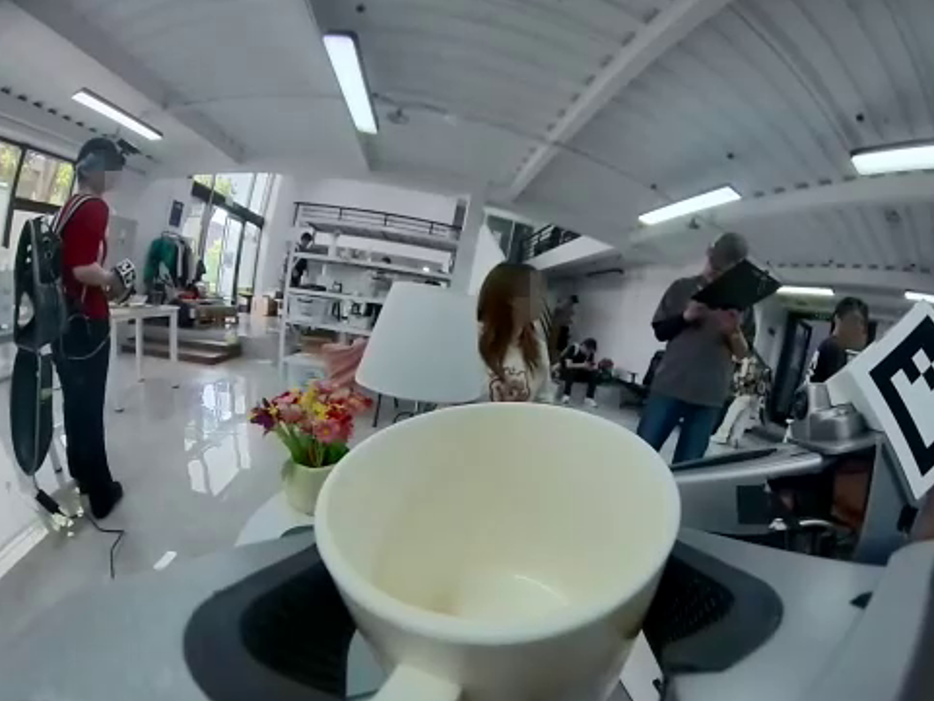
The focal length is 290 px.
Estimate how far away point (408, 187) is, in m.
3.324
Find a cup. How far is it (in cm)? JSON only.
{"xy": [498, 542], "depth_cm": 10.5}
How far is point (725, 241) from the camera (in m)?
1.029
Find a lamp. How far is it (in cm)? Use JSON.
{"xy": [420, 356], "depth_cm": 40.6}
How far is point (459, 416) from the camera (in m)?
0.102
